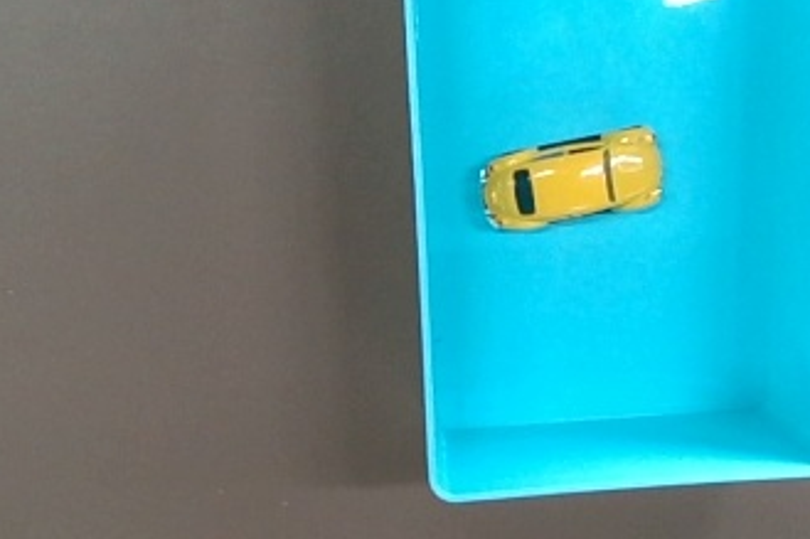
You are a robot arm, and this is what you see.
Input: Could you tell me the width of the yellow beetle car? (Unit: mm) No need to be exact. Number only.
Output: 44
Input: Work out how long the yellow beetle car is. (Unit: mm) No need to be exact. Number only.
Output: 103
